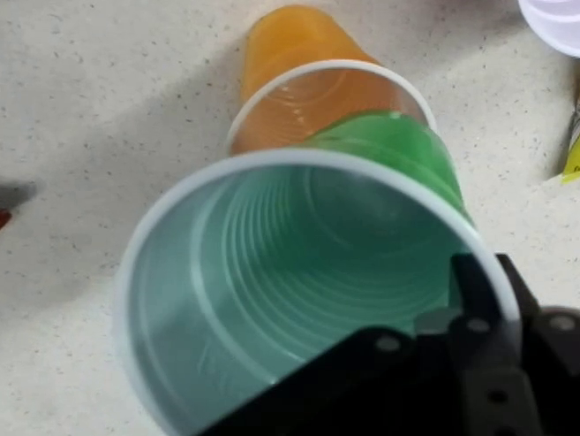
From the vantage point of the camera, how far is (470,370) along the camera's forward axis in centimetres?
10.3

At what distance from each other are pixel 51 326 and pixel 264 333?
0.999 feet

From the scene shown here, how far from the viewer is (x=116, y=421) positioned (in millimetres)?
527

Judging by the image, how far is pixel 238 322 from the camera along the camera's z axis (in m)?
0.20

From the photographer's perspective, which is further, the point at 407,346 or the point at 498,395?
the point at 407,346

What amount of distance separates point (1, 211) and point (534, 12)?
27.6cm

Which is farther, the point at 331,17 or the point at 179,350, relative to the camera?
the point at 331,17

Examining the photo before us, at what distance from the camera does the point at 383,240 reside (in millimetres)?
241

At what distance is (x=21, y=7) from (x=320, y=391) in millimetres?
298

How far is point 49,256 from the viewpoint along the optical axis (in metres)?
0.42

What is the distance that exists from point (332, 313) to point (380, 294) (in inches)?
0.74

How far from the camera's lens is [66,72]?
35.9 centimetres

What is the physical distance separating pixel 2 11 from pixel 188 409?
0.25 meters

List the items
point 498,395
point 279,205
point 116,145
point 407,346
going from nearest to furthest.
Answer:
point 498,395, point 407,346, point 279,205, point 116,145

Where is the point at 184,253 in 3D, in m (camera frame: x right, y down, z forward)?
(-0.028, 0.010, 0.179)

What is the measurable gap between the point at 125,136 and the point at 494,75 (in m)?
0.22

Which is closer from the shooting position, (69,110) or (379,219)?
(379,219)

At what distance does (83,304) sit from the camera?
451mm

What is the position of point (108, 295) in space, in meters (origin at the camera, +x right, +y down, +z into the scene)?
(-0.120, 0.052, 0.449)

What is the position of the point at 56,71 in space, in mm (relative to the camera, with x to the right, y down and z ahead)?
(-121, -76, 357)

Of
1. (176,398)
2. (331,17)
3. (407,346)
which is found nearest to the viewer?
(407,346)

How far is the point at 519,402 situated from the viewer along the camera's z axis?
0.09 meters

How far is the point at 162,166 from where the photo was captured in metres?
0.40
